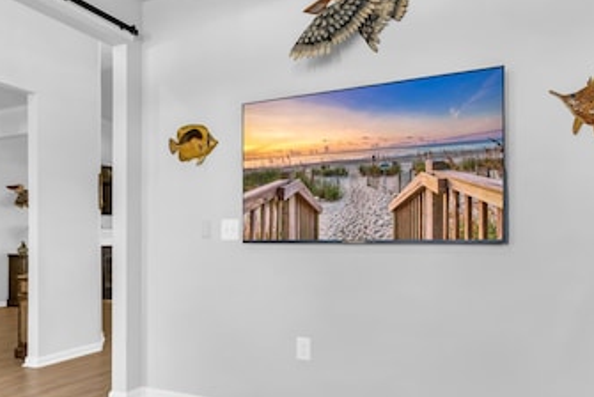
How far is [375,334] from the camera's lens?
2.63m

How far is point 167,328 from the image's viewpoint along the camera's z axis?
10.8 ft

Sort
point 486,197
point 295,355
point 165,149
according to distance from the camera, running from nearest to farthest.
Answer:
1. point 486,197
2. point 295,355
3. point 165,149

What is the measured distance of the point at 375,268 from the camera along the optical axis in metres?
2.65

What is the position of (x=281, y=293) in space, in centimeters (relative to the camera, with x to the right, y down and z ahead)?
(-8, 53, 291)

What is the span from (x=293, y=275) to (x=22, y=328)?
10.1 feet

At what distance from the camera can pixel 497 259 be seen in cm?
237

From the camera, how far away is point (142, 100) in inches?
137

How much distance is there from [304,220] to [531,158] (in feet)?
3.85

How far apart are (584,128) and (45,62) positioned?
4.21 metres

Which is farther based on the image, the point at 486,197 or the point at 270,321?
the point at 270,321

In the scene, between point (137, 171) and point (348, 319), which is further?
point (137, 171)

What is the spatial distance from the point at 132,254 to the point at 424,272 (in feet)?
6.02

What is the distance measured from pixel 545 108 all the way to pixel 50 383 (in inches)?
145

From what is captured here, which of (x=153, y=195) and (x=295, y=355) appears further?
(x=153, y=195)

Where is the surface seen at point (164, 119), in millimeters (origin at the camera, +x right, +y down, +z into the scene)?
(-836, -494, 3389)

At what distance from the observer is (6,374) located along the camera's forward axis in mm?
4101

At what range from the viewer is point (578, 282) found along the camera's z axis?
221cm

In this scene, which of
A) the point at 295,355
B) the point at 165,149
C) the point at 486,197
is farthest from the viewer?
the point at 165,149

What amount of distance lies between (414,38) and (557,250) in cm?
123

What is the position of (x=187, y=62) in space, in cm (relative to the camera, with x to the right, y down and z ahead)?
(-67, -83, 332)

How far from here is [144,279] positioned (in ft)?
11.1

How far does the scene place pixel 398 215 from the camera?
2.59 metres
